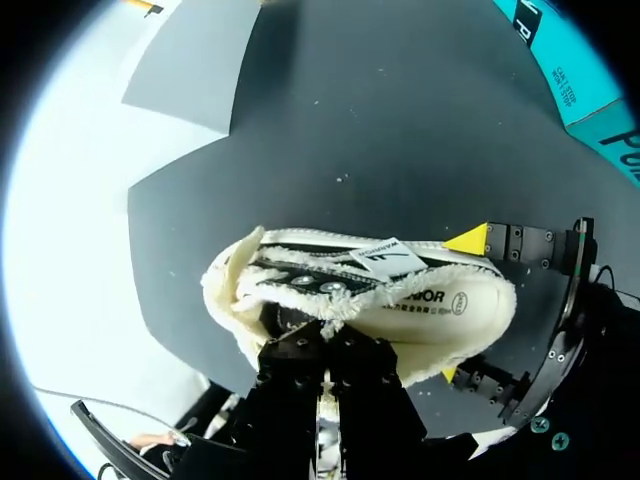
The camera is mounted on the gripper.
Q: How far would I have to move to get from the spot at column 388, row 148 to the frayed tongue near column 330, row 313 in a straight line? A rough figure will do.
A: ~14 centimeters
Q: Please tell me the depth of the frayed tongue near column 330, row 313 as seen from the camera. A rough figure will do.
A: ~9 centimeters
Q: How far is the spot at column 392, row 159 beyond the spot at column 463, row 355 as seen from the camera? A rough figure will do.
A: ~4 centimeters
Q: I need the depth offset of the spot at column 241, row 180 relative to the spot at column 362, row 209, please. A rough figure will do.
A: ~3 centimeters
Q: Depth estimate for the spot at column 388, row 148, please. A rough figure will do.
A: ~15 centimeters
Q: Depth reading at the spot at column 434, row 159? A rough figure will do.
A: ~14 centimeters
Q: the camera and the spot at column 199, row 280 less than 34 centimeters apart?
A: Yes
